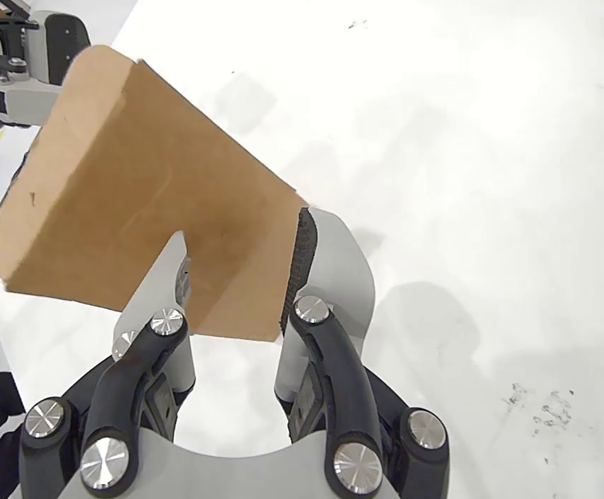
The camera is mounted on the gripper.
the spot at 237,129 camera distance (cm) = 29
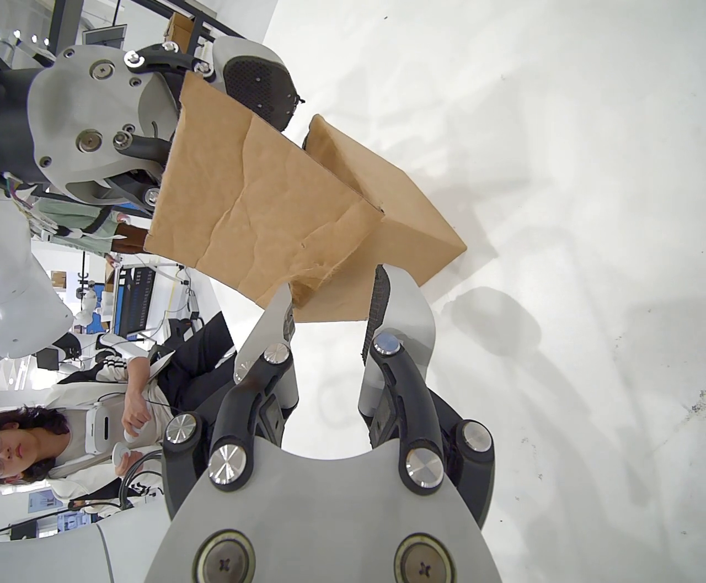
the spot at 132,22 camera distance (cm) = 257
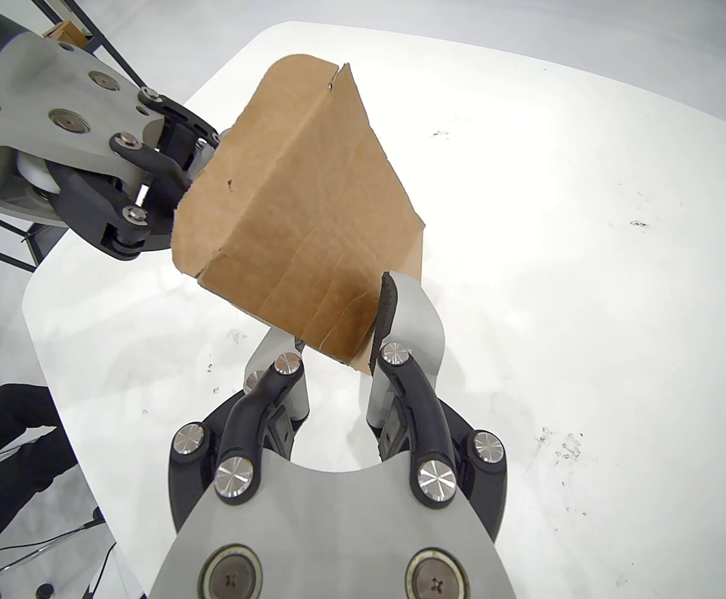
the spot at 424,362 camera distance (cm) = 8
